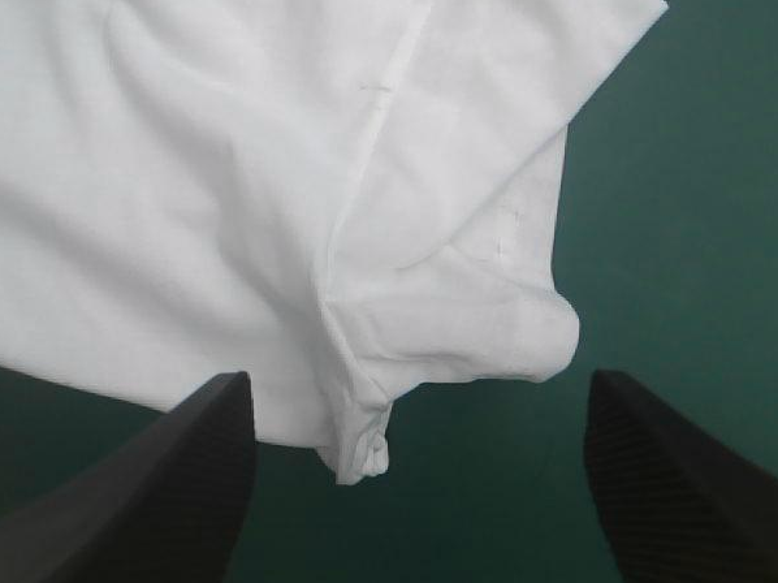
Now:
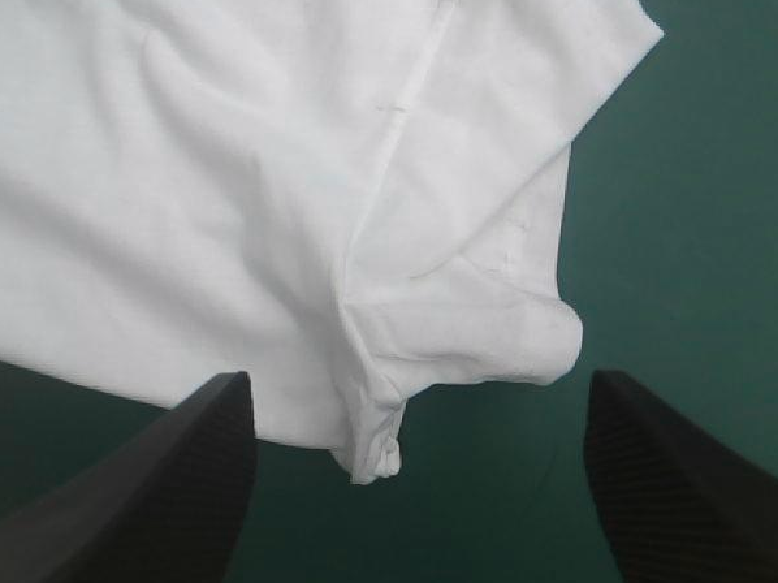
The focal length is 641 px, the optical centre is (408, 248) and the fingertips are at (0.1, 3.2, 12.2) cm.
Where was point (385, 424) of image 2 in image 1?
[371, 426]
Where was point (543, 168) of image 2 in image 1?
[538, 152]
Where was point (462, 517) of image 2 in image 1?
[453, 516]
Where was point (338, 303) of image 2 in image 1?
[320, 301]
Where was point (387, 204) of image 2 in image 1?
[371, 192]
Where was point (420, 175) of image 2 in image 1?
[407, 160]
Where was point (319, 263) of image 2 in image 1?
[299, 255]
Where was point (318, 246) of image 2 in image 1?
[298, 237]
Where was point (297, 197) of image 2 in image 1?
[275, 184]
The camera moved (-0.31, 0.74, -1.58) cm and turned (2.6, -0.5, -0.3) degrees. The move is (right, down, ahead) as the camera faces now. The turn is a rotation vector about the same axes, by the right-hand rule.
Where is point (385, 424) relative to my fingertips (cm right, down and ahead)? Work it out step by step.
In image 1: (371, 426)
Lens distortion: small
Without the rotation = (371, 426) rotated by (-2.6, 0.5, 0.3) degrees = (375, 457)
Shift in y = 457 - 424 = 33 px
Pixels from centre = 457 - 248 = 209 px
Depth = (focal length * move down - pixels from centre * move ahead) / shift = (641 * 0.74 - 209 * (-1.58)) / 33 = (474.34 - (-330.22)) / 33 = 804.56 / 33 = 24.4 cm
Right of the camera = (x - centre x) * depth / focal length = (385 - 408) * 24.4 / 641 = -0.9 cm
Down from the camera = (y - centre y) * depth / focal length = (424 - 248) * 24.4 / 641 = 6.7 cm
Offset = (right, down, depth) - fingertips = (-0.9, 6.7, 24.4) - (0.1, 3.2, 12.2) = (-1.0, 3.5, 12.2) cm
If I closed now, would that point be between the fingertips? no
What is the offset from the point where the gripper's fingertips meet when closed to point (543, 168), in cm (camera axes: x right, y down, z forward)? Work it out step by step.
In image 1: (538, 152)
Lens distortion: small
Without the rotation = (538, 152) rotated by (-2.6, 0.5, 0.3) degrees = (543, 182)
Shift in y = 182 - 168 = 14 px
Pixels from centre = 182 - 248 = -66 px
Depth = (focal length * move down - pixels from centre * move ahead) / shift = (641 * 0.74 - (-66) * (-1.58)) / 14 = (474.34 - 104.28) / 14 = 370.06 / 14 = 26.4 cm
Right of the camera = (x - centre x) * depth / focal length = (543 - 408) * 26.4 / 641 = 5.6 cm
Down from the camera = (y - centre y) * depth / focal length = (168 - 248) * 26.4 / 641 = -3.3 cm
Offset = (right, down, depth) - fingertips = (5.6, -3.3, 26.4) - (0.1, 3.2, 12.2) = (5.5, -6.5, 14.2) cm
If I closed now, would that point be between the fingertips? no
